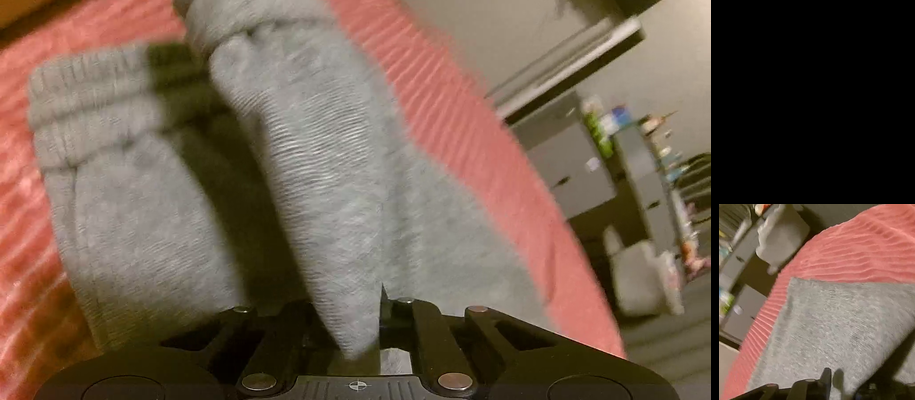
Estimate depth: the grey chair at [781, 233].
A) 0.451 m B) 1.174 m C) 0.728 m D) 1.893 m
Answer:
B)
So how far away from us is pixel [777, 237] in this picture?
A) 5.123 m B) 1.174 m C) 0.562 m D) 2.452 m
Answer:
B)
What's the camera depth reading for pixel [766, 268]?
A) 2.333 m B) 1.427 m
Answer:
B)
What's the distance between pixel [745, 207] and pixel [766, 268]?
A) 0.449 m B) 0.785 m C) 0.257 m
Answer:
B)
From where this photo was taken, how far away is pixel [732, 358]?
A) 1.700 m B) 6.020 m C) 0.903 m D) 3.199 m
Answer:
A)
Distance of pixel [777, 311] from camera < 0.8 m?
A) Yes B) No
Answer:
A)
Quick one: depth of pixel [901, 339]?
A) 0.115 m B) 0.231 m
Answer:
A)
distance from camera to pixel [776, 315]?
A) 0.212 m B) 0.407 m
Answer:
B)
